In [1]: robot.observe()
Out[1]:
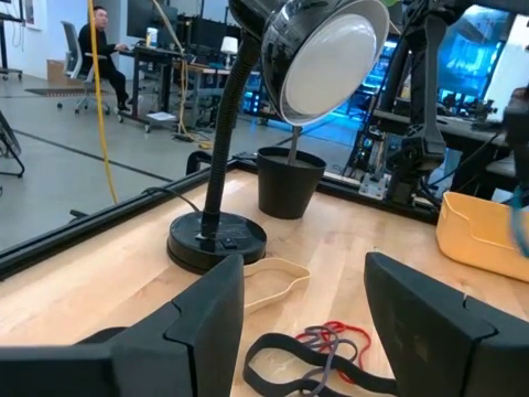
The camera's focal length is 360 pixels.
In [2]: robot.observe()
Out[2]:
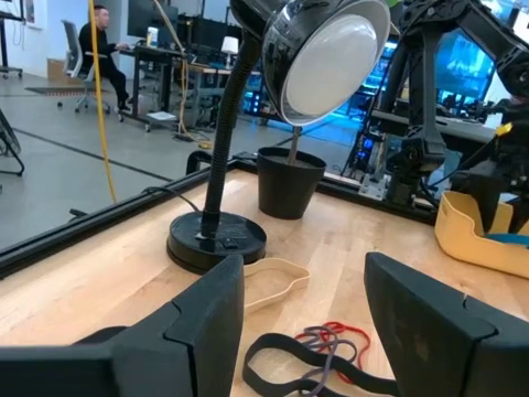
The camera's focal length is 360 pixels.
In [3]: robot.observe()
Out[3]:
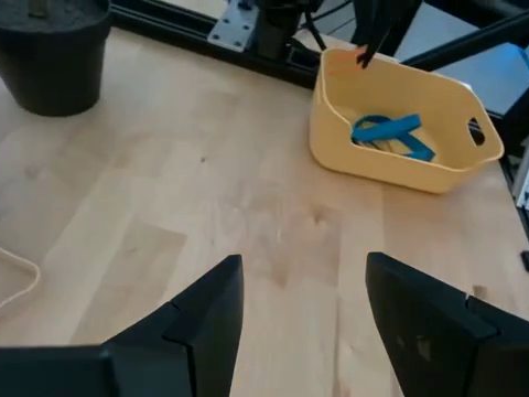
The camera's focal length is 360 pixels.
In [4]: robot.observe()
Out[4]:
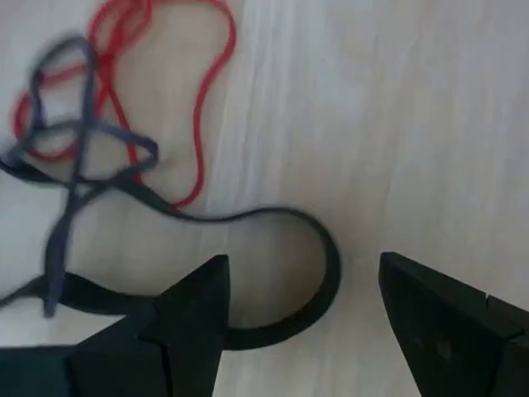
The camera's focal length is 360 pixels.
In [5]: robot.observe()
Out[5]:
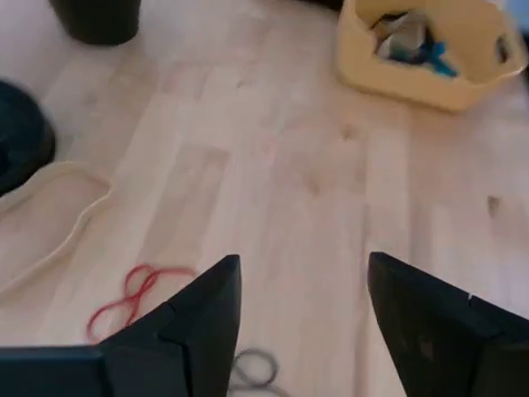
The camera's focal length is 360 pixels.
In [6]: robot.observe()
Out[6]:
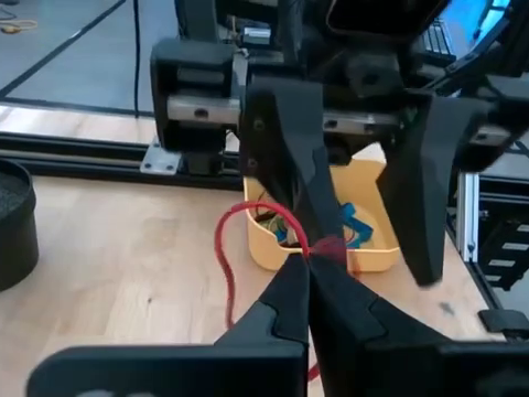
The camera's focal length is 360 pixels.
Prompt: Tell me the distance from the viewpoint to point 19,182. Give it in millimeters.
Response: roughly 363 mm

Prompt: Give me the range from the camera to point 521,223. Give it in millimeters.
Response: roughly 560 mm

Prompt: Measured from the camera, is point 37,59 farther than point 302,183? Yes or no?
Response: yes

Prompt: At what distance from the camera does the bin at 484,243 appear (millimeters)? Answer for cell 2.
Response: roughly 535 mm

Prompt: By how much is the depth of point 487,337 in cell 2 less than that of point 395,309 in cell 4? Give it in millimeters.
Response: 37 mm

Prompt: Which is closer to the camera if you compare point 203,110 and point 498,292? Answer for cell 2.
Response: point 498,292

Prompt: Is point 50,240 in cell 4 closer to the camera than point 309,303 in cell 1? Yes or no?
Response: yes

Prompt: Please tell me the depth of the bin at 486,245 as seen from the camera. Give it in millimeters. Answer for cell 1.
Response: roughly 535 mm

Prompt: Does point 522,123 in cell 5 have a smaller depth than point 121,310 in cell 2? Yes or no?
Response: no

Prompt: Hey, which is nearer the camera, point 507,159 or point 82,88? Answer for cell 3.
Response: point 82,88

